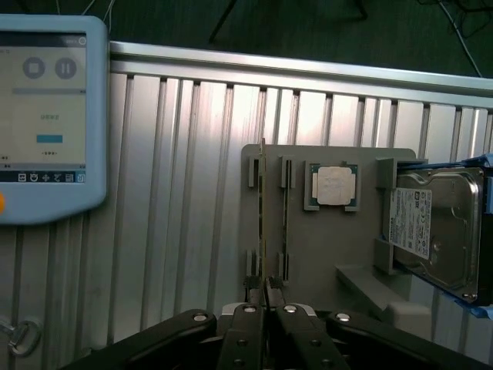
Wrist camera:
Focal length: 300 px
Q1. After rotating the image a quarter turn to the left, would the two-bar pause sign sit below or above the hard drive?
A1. below

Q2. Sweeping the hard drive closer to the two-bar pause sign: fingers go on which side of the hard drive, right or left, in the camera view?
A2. right

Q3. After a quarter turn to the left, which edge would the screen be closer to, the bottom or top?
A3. bottom

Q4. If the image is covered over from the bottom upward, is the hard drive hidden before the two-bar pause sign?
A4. yes

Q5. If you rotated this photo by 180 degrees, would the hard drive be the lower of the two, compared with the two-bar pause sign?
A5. no

